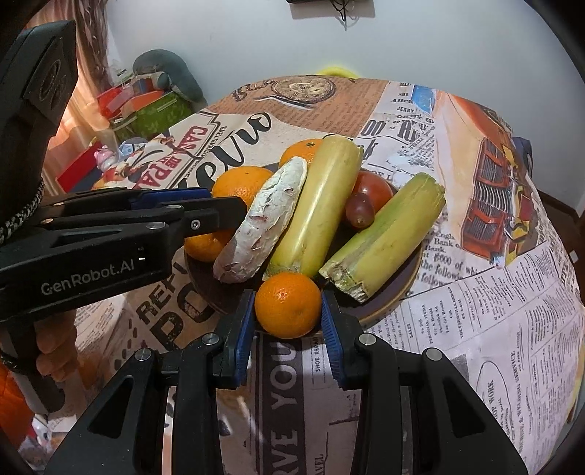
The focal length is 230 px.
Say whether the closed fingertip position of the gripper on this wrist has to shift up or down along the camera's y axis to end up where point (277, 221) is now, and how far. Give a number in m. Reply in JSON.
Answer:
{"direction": "up", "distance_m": 0.048}

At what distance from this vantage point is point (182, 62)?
3.229 feet

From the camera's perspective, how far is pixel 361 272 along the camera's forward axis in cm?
11.7

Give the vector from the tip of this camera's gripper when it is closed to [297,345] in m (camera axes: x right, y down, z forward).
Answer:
(0.006, 0.028, 0.002)

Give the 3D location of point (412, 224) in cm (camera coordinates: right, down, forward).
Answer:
(7.9, -1.1, 12.5)

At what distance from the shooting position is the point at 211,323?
0.149m

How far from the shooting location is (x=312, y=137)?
30.2cm

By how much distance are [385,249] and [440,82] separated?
1.231 meters

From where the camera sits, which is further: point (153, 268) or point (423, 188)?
point (423, 188)

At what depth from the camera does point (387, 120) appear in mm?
298

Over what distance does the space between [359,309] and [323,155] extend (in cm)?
10.1

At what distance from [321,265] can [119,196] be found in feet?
0.441

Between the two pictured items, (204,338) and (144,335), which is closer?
(204,338)

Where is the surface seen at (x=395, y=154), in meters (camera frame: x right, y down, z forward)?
(0.138, -0.110, 0.245)

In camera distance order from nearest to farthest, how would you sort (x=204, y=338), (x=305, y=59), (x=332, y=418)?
(x=204, y=338) < (x=332, y=418) < (x=305, y=59)

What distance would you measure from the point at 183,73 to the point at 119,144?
0.667 m

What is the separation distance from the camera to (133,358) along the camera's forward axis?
0.060 meters

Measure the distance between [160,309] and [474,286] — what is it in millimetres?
255

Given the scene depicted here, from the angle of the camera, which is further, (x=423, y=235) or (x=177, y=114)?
(x=177, y=114)

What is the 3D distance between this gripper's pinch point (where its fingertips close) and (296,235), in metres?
0.040

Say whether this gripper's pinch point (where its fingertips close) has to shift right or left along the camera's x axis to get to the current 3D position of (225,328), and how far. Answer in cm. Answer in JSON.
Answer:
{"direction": "left", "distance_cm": 2.6}

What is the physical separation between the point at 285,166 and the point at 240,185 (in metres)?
0.044

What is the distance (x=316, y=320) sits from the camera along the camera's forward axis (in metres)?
0.109

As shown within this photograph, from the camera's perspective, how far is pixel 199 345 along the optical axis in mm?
74

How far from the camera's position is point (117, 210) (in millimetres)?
114

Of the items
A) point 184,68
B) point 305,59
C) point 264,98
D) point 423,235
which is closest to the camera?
point 423,235

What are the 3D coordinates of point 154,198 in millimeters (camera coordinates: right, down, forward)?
(-83, -27, 123)
